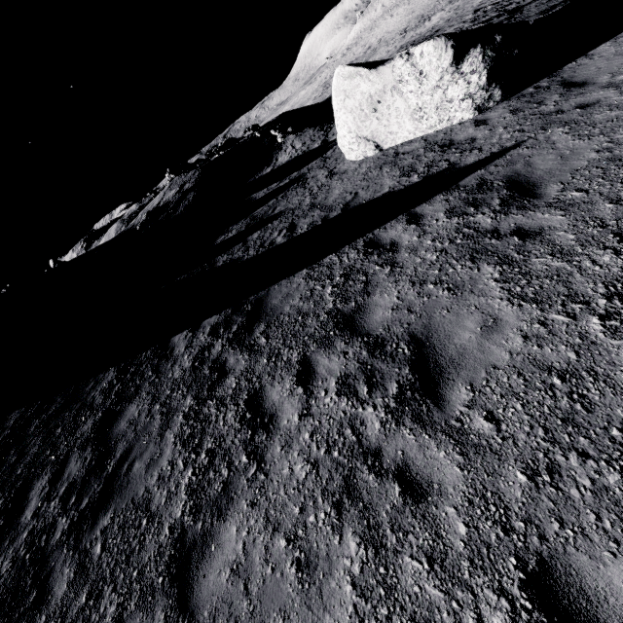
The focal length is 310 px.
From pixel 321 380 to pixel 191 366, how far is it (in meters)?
3.48

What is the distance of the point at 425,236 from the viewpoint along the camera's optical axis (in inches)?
240

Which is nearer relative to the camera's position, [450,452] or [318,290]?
[450,452]

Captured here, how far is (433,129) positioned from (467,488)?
32.6 ft

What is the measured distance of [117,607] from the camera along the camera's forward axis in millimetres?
4020

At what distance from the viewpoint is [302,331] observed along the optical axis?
594 centimetres

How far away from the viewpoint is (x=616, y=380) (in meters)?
3.04

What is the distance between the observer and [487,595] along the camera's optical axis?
251 centimetres

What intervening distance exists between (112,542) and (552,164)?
9719 mm

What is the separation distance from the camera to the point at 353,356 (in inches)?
193

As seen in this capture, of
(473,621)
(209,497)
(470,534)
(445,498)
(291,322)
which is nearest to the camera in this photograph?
(473,621)

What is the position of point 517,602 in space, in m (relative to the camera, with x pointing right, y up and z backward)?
(1.59, -2.25, -2.41)

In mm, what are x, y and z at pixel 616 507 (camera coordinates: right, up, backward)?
(2430, -1562, -2480)

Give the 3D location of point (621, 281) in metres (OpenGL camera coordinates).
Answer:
(3.63, 0.35, -3.65)

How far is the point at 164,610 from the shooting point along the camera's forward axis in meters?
3.71

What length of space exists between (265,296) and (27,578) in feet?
20.7

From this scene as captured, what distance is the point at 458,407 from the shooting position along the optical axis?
11.8 feet

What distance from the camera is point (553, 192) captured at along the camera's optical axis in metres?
5.17

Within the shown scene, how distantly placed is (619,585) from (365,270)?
16.6ft

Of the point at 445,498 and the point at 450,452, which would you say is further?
the point at 450,452

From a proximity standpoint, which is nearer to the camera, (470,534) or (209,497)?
(470,534)

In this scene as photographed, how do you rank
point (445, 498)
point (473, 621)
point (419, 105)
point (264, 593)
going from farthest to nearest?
point (419, 105), point (264, 593), point (445, 498), point (473, 621)

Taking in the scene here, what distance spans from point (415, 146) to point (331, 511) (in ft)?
32.2
